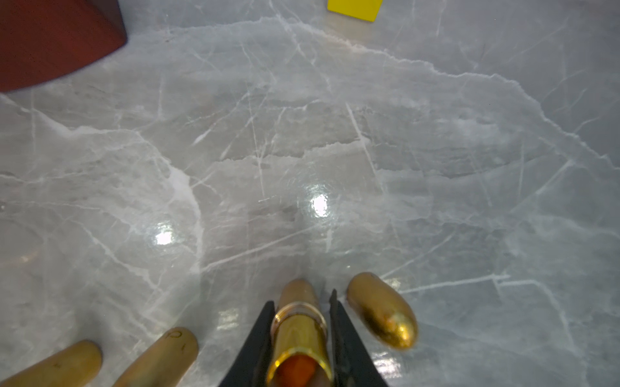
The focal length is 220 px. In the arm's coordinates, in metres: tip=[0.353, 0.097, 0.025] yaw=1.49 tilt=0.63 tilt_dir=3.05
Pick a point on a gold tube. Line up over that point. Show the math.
Gold tube: at (69, 368)
Where the gripper would land: (304, 312)
Error right in the image ≈ -0.098 m
Error up in the image ≈ -0.020 m
Image right, in the arm's axes = (cos(yaw), sin(yaw)) = (cos(1.49), sin(1.49)) = (0.081, 0.997)
Image up, in the arm's axes = (-sin(yaw), cos(yaw)) = (-0.997, 0.081)
Move = error right * image right + error up * image up = -0.098 * (0.081, 0.997) + (-0.020) * (-0.997, 0.081) = (0.012, -0.099) m
New position = tip + move = (0.353, 0.097) + (0.012, -0.099) = (0.365, -0.002) m
Distance to move = sqrt(0.012^2 + (-0.099)^2) = 0.100 m
Lined up to begin with (within 0.02 m)? 0.100 >= 0.02, so no
